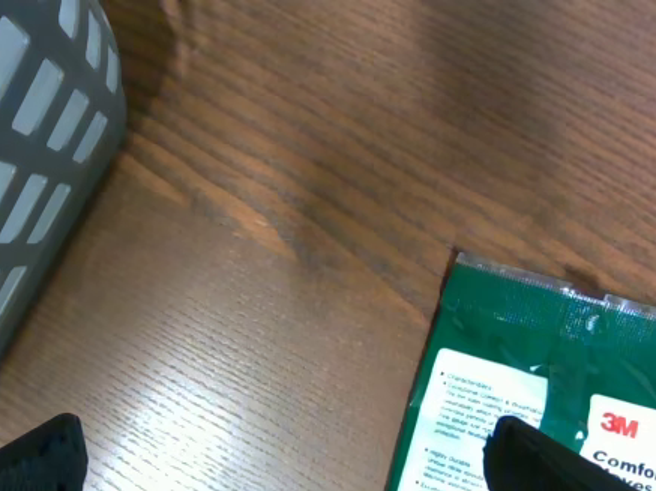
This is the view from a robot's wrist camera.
How far must you still advance to be level with the teal packet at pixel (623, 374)?
A. 0.148m
B. 0.102m
B.
My fingers vs the teal packet: how far apart, left to right?
A. right by 0.153m
B. left by 0.153m
A.
